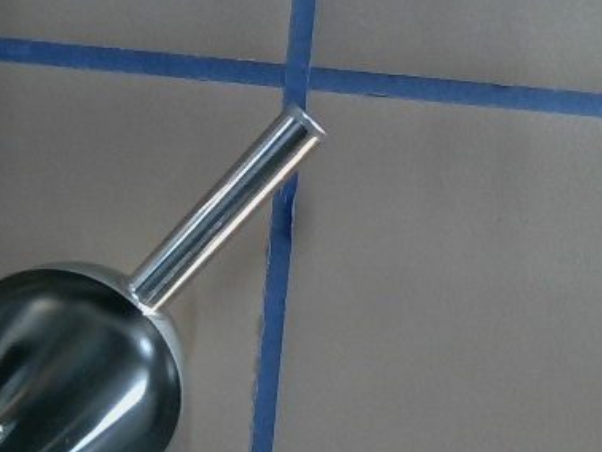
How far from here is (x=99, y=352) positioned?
28.9 cm

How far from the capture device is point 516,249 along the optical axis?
13.06 inches

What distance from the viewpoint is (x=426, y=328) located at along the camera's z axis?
1.088 feet

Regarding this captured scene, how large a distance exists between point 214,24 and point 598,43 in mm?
167

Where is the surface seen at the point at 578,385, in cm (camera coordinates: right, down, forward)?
(12.6, 7.3, 33.7)

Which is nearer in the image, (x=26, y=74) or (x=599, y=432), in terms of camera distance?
(x=26, y=74)

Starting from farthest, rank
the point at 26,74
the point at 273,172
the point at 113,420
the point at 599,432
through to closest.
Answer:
the point at 599,432
the point at 26,74
the point at 113,420
the point at 273,172

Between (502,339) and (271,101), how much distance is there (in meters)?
0.149

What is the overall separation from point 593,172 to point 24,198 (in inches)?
9.87

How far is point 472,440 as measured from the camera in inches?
13.22

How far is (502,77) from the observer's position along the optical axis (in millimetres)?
327

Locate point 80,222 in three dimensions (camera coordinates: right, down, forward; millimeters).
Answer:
(-97, -2, 322)

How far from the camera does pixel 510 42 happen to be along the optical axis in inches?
12.84

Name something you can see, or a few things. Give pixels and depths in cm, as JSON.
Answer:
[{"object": "steel scoop", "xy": [45, 405], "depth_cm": 29.3}]

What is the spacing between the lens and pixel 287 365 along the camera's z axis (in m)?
0.329

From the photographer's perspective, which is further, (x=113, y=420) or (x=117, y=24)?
(x=117, y=24)

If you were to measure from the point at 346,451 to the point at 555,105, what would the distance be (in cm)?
18.0

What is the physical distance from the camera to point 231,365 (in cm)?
32.8
